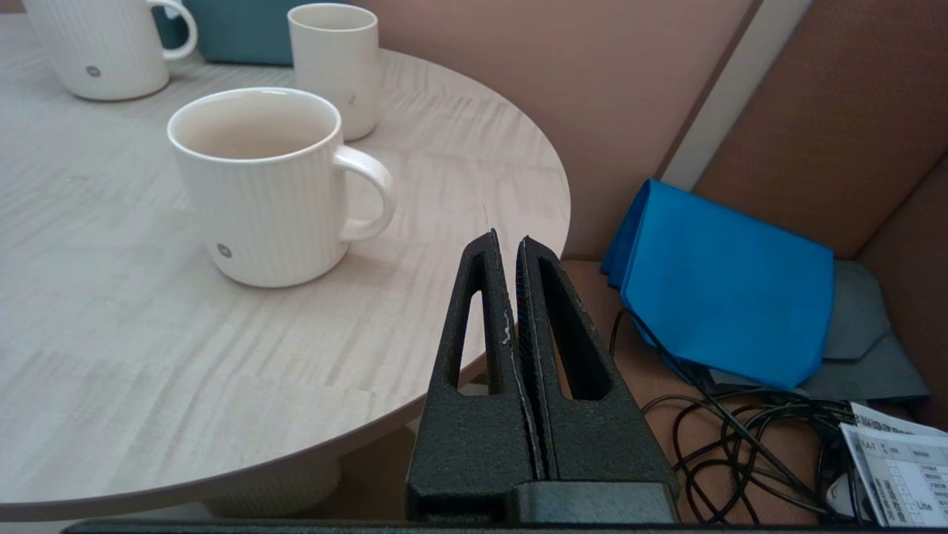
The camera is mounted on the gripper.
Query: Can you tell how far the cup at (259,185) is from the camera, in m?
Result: 0.240 m
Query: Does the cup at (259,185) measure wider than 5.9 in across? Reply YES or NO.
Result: NO
